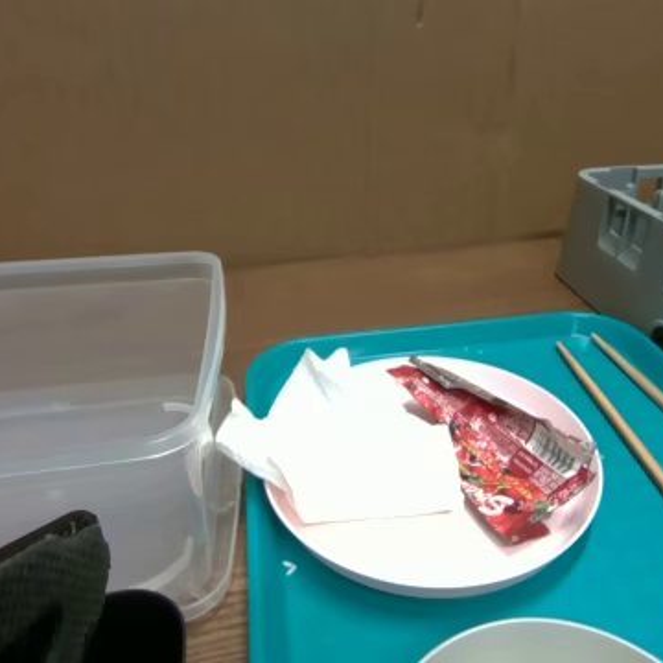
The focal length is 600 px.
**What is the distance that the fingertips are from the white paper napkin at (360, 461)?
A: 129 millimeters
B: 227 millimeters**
B

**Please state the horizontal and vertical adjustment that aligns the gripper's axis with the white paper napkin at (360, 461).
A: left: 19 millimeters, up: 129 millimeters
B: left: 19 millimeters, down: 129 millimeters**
B

